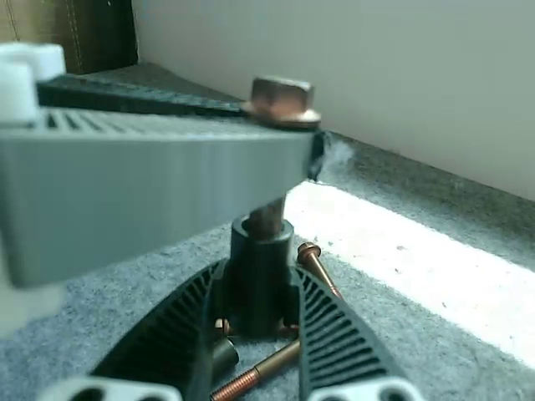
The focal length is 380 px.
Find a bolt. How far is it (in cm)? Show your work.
Position in the image: (281, 102)
Opposite edges: (279, 125), (287, 79)
Size in the image = √((287 - 279)² + (125 - 79)²) = 47 px
True size ≈ 1.2 cm
Distance = focal length · true size / size in the image = 380 · 1.2 / 47 = 9.7 cm
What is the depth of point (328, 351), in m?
0.09
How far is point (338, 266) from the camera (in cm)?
30.8
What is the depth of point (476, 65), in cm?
39.6
